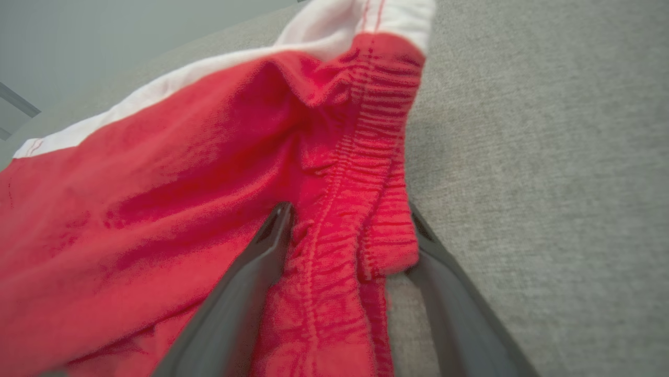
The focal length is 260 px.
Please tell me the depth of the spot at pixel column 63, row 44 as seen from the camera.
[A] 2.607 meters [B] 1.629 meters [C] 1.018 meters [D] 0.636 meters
D
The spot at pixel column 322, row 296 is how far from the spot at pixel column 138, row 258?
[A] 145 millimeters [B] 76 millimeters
B
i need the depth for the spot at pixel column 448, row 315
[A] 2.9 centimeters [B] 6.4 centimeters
B
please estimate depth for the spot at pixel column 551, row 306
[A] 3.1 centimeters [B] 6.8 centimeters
B
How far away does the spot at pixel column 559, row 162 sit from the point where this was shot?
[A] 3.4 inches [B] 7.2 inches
A
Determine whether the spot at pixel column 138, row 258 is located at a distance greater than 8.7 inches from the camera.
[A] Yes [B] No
B
